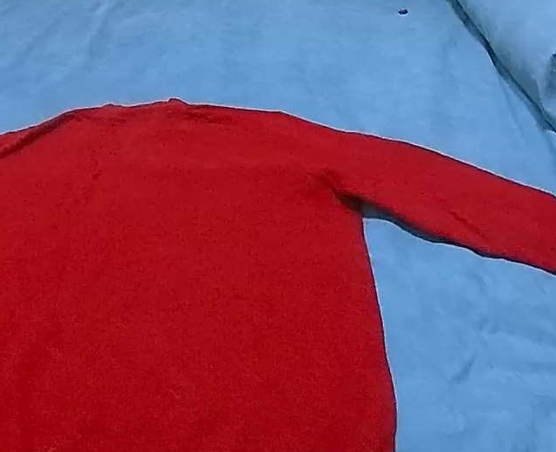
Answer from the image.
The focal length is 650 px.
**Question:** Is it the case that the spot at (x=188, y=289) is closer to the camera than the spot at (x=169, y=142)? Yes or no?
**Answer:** yes

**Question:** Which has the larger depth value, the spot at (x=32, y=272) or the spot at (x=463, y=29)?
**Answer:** the spot at (x=463, y=29)

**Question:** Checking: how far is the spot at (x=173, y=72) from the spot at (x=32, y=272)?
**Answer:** ~47.5 centimeters

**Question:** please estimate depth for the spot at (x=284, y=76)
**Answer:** ~91.5 centimeters

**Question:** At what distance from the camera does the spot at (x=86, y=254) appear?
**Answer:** ~55.6 centimeters

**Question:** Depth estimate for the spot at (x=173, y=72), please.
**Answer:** ~93.0 centimeters

